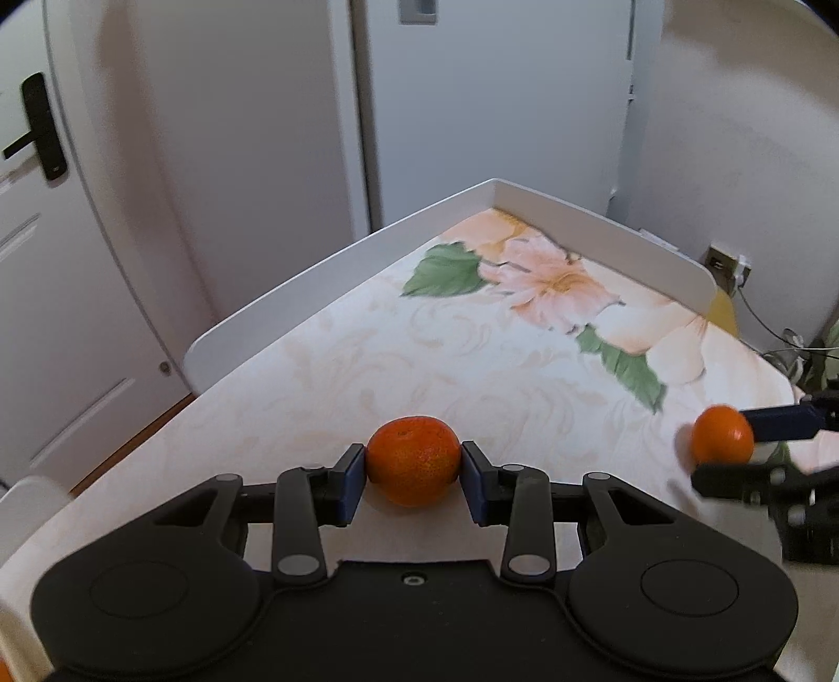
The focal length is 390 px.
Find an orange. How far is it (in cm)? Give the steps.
Position in the image: (415, 453)
Endpoints: (412, 416), (412, 506)
Size in pixels = 506 - 416 = 90 px
Physical size ≈ 3.3 cm
Depth = focal length * physical size / size in pixels = 390 * 3.3 / 90 = 14.3 cm
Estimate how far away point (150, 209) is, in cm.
76.7
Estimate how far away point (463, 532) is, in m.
0.150
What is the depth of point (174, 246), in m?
0.878
